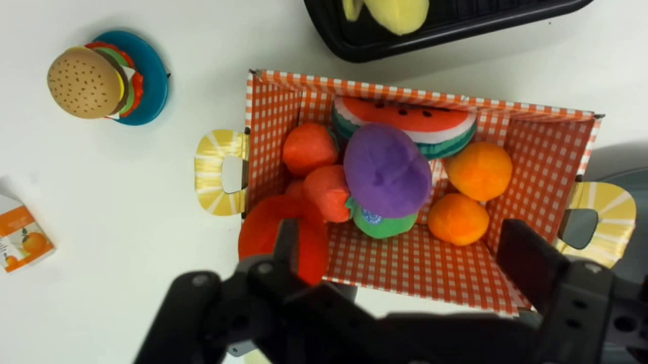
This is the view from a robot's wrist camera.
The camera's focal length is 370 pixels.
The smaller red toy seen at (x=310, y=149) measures 5.0cm across.
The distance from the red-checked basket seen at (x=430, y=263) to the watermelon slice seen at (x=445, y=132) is 12.8cm.
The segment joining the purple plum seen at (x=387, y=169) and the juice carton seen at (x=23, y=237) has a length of 45.6cm.
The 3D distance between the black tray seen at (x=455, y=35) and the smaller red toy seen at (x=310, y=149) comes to 16.0cm.
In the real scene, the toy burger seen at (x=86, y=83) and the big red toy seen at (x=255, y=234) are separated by 22.3cm, point to point.
